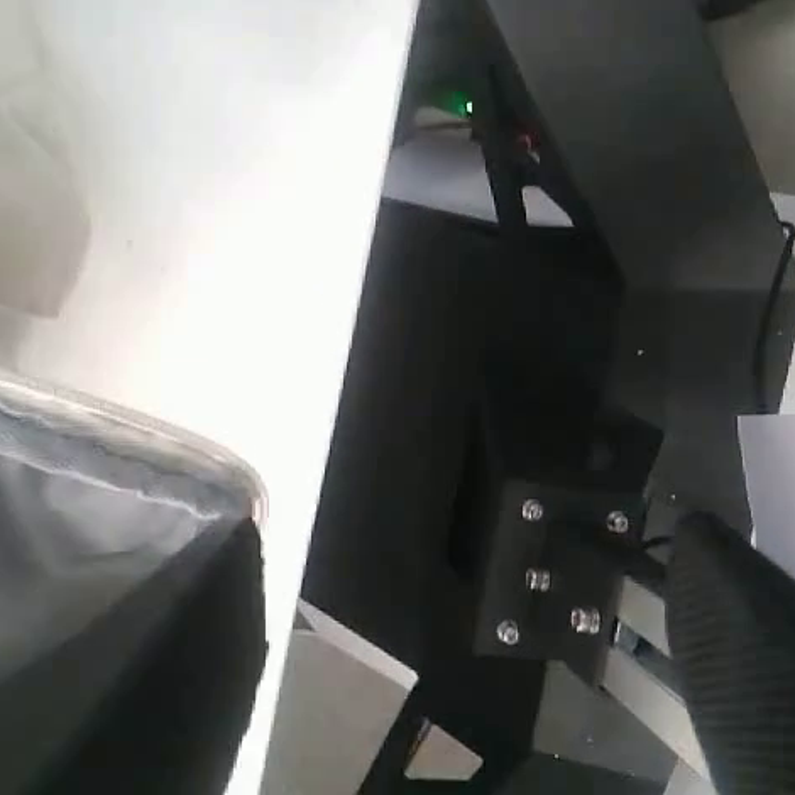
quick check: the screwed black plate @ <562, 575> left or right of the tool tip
right

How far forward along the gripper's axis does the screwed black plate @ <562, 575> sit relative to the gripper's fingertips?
0.176 m

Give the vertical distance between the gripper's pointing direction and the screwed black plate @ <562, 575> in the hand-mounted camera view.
0.126 m down

